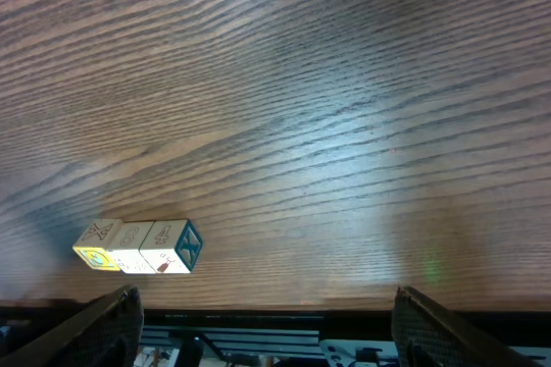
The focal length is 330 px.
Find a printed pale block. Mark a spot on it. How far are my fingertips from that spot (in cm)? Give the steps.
Where the fingertips would meet: at (264, 303), depth ≈ 9.5 cm
Printed pale block: at (123, 254), depth ≈ 24.9 cm
Forward = object depth − fingertip depth = 24.9 − 9.5 = 15.4 cm
Right of the fingertips ≈ -10.6 cm
Down from the fingertips ≈ 2.0 cm
Total distance = √(forward² + right² + down²) = √(15.4² + (-10.6)² + 2.0²) = 18.8 cm
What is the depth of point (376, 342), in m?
0.277
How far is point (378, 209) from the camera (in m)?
0.209
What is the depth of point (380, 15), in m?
0.136
